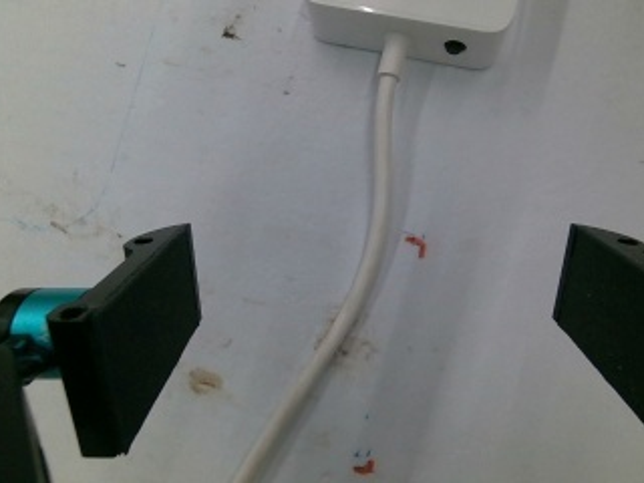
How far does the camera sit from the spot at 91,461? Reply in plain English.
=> The spot at 91,461 sits 0.202m from the camera.
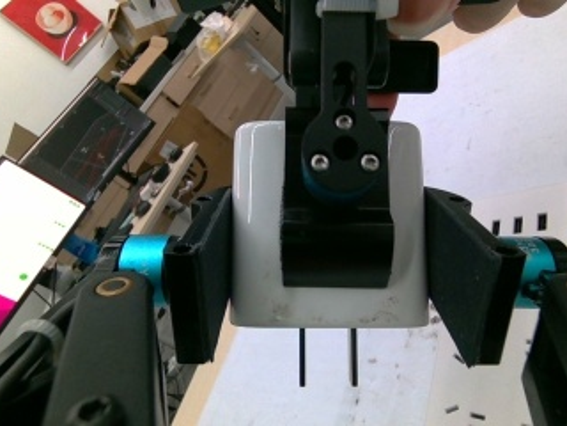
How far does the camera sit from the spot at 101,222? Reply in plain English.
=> The spot at 101,222 sits 1.919m from the camera.
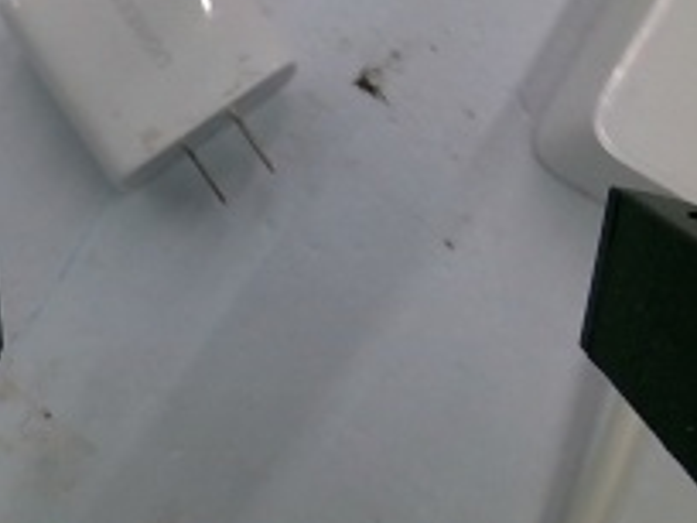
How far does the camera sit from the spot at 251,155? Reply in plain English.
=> The spot at 251,155 sits 0.176m from the camera.
